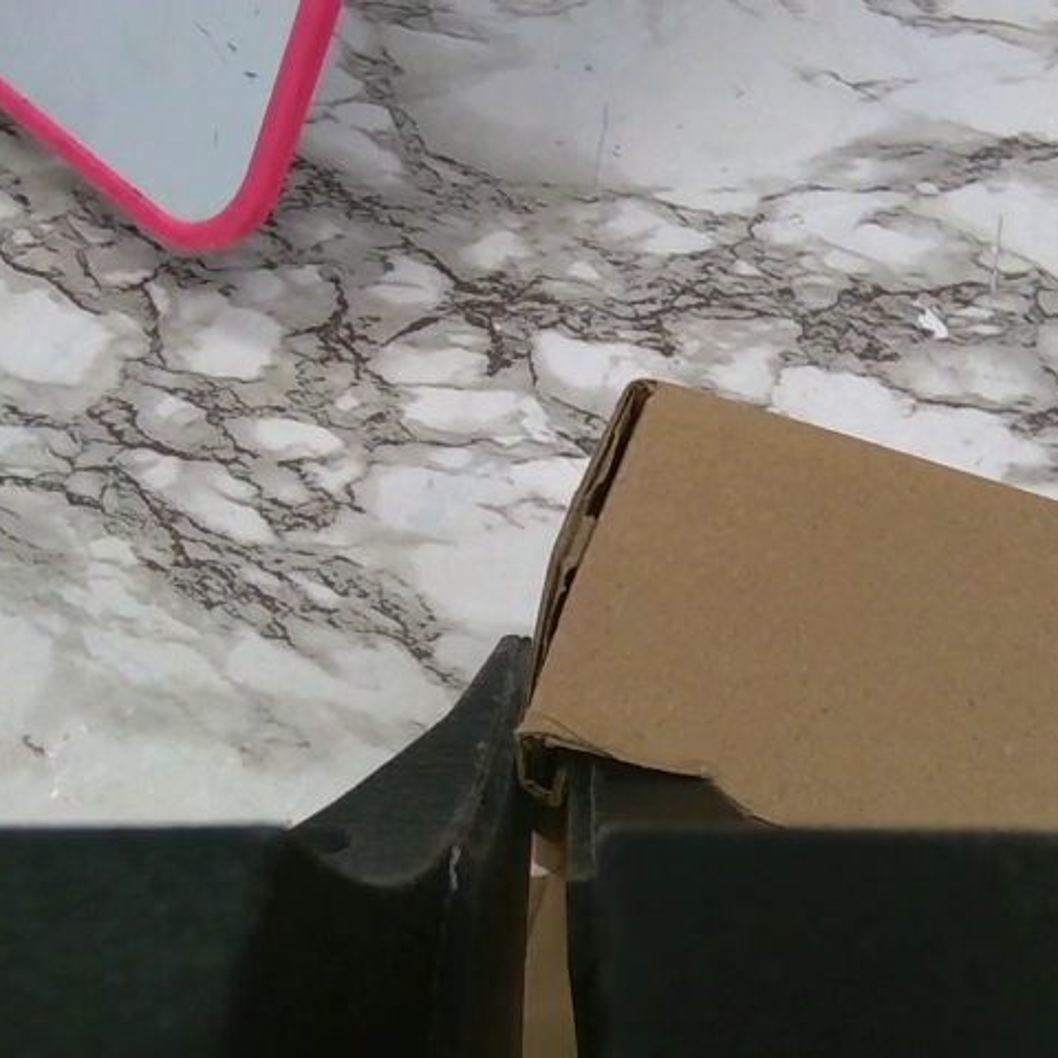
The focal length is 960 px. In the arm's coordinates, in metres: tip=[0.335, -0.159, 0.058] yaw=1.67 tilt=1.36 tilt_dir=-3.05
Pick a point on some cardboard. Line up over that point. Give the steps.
Cardboard: pixel (851, 633)
Going straight down, the gripper lands at: (557, 660)
Gap right in the picture ≈ 0.032 m
Gap up in the picture ≈ -0.013 m (measured in the arm's xy plane; from this camera angle, the point appears above the landing spot)
Picture right, in the arm's axes = (cos(yaw), sin(yaw)) = (cos(1.67), sin(1.67)) = (-0.099, 0.995)
Picture up, in the arm's axes = (-sin(yaw), cos(yaw)) = (-0.995, -0.099)
Move = gap right · picture right + gap up · picture up = 0.032 · (-0.099, 0.995) + (-0.013) · (-0.995, -0.099) = (0.010, 0.033) m
Target = tip + move = (0.335, -0.159) + (0.010, 0.033) = (0.345, -0.126) m
Length of the move = √(0.010² + 0.033²) = 0.034 m
Lined up before the move (within 0.02 m)? 0.034 ≥ 0.02, so no
